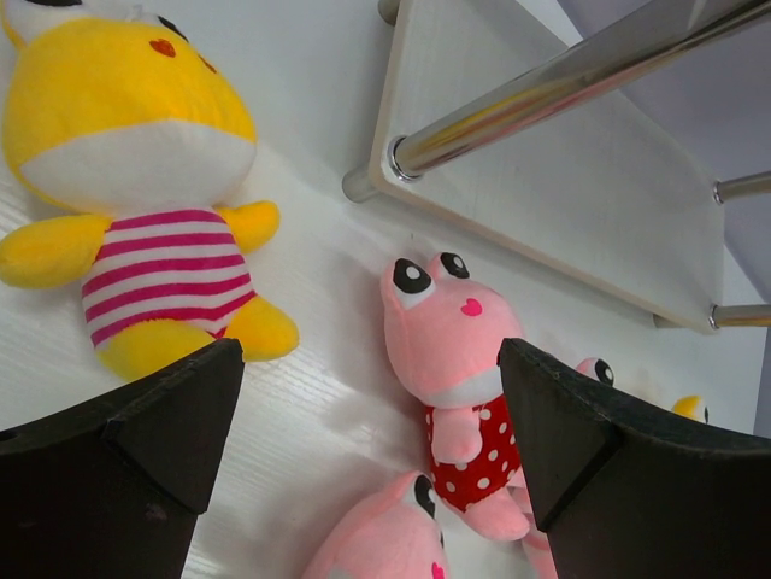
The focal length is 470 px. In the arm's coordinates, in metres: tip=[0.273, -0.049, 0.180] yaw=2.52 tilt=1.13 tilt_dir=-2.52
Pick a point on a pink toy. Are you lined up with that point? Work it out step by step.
Pink toy: pixel (448, 325)
Where the gripper would land if lowered straight down: (252, 353)
Error right in the picture ≈ 0.118 m
Error up in the picture ≈ 0.018 m
Picture right, in the arm's axes = (cos(yaw), sin(yaw)) = (cos(2.52), sin(2.52)) = (-0.813, 0.582)
Picture up, in the arm's axes = (-sin(yaw), cos(yaw)) = (-0.582, -0.813)
Move = error right · picture right + error up · picture up = 0.118 · (-0.813, 0.582) + 0.018 · (-0.582, -0.813) = (-0.106, 0.054) m
Goal = tip + move = (0.273, -0.049) + (-0.106, 0.054) = (0.167, 0.005) m
Length of the move = √((-0.106)² + 0.054²) = 0.119 m
Lined up (within 0.02 m)? 0.119 ≥ 0.02, so no
